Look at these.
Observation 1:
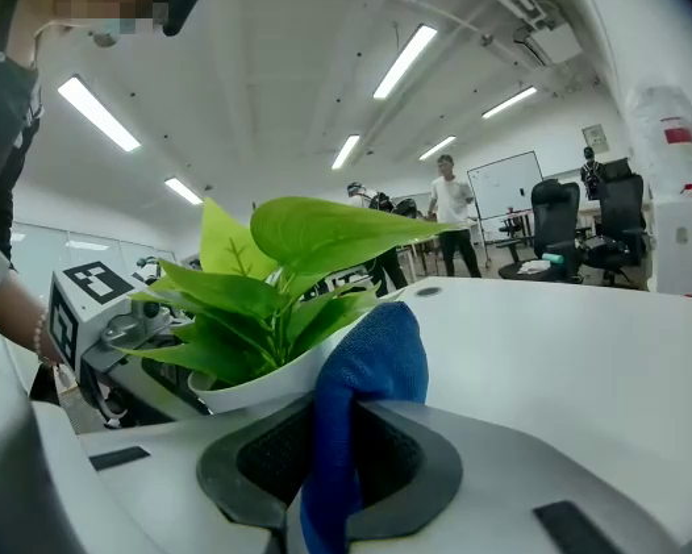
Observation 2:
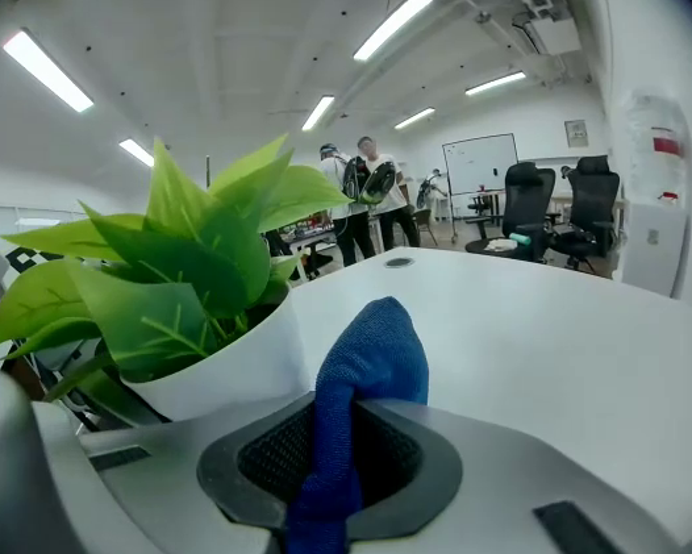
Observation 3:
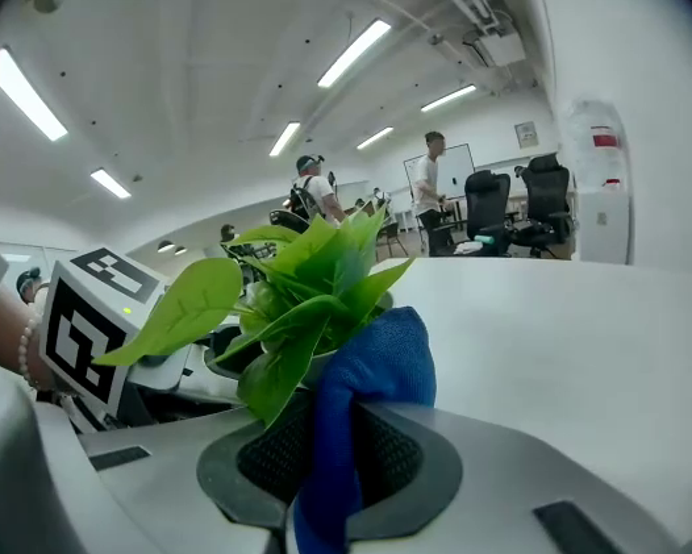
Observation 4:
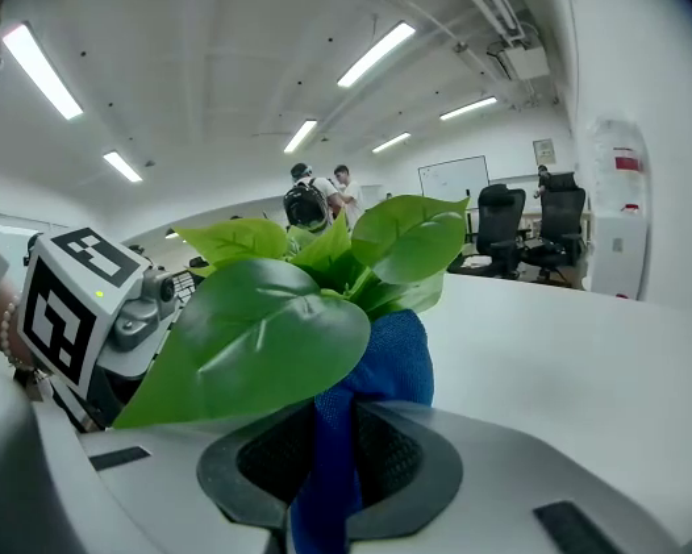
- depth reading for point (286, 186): 466 centimetres
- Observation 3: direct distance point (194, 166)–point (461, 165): 534 centimetres
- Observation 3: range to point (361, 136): 497 centimetres
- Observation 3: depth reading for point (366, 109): 385 centimetres
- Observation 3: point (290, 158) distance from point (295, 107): 153 centimetres
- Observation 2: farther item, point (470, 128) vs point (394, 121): point (394, 121)
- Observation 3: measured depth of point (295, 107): 323 centimetres
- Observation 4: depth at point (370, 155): 553 centimetres
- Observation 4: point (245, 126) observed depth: 330 centimetres
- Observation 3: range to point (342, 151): 527 centimetres
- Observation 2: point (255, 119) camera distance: 353 centimetres
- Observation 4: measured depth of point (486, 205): 156 centimetres
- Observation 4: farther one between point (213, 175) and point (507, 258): point (213, 175)
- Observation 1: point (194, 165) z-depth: 314 centimetres
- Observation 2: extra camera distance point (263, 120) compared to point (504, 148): 125 centimetres
